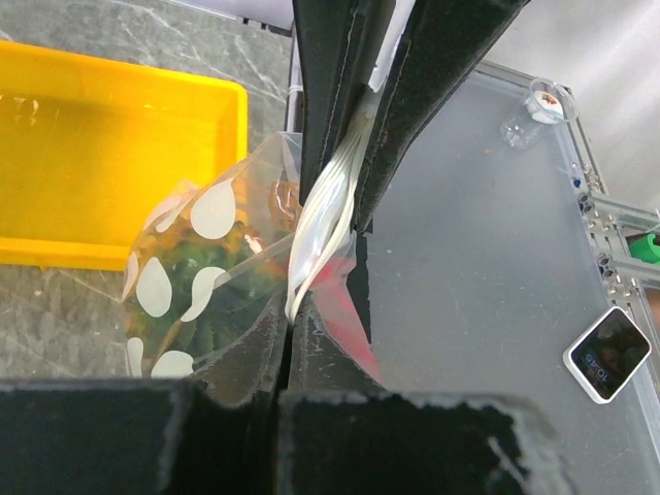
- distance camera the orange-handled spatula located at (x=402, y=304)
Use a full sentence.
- I'd need a view that shows the orange-handled spatula, and this one doesn't.
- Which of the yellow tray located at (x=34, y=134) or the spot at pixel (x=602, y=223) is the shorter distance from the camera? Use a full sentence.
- Checking the yellow tray located at (x=34, y=134) against the spot at pixel (x=602, y=223), the one with less depth is the yellow tray located at (x=34, y=134).
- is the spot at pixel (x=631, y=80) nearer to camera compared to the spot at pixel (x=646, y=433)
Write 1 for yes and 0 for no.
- 0
